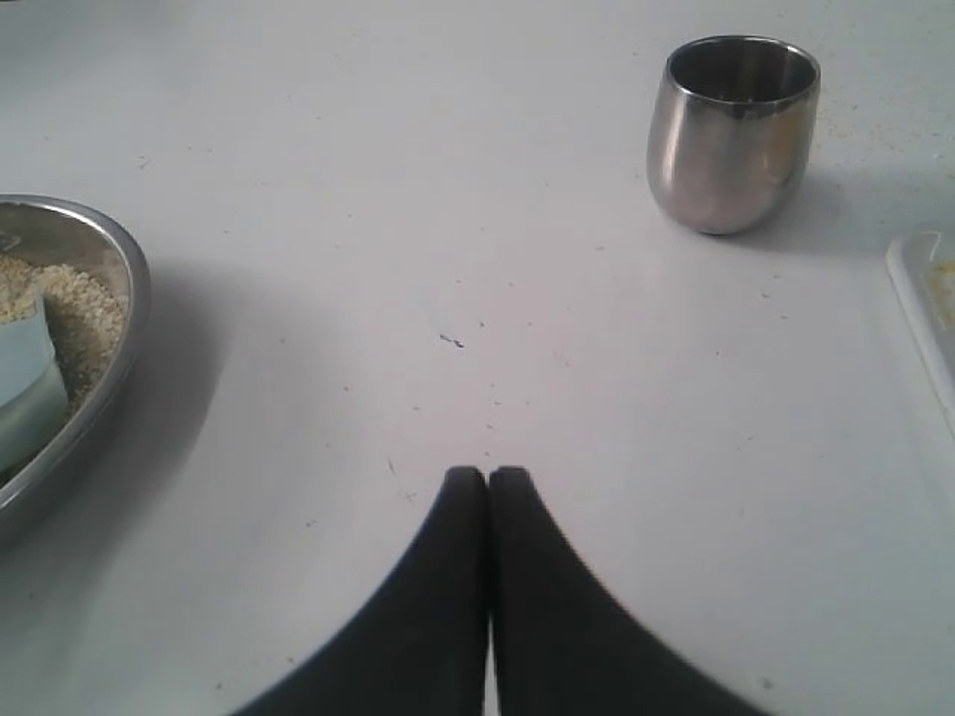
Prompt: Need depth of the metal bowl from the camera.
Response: about 304 mm

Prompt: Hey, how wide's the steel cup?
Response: about 70 mm

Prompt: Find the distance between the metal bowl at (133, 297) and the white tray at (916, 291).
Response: about 331 mm

